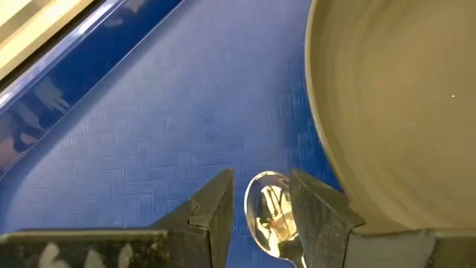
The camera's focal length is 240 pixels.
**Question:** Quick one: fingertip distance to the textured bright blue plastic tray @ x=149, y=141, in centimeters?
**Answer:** 8.8 centimeters

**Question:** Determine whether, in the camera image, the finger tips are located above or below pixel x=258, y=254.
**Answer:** above

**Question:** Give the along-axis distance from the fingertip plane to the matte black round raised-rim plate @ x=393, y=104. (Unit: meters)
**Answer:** 0.055 meters

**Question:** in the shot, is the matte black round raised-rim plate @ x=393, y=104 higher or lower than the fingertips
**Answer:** higher

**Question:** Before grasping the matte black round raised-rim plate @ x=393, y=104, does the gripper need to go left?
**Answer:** nope

